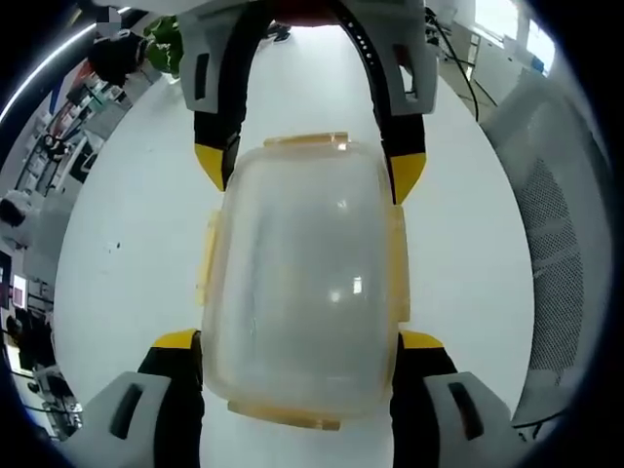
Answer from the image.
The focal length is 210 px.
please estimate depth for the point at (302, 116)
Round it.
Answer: 25 centimeters
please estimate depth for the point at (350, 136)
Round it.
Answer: 23 centimeters
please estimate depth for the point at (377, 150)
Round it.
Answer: 21 centimeters
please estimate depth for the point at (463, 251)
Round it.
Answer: 16 centimeters
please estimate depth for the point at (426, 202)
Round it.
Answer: 18 centimeters
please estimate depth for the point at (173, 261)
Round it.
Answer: 21 centimeters
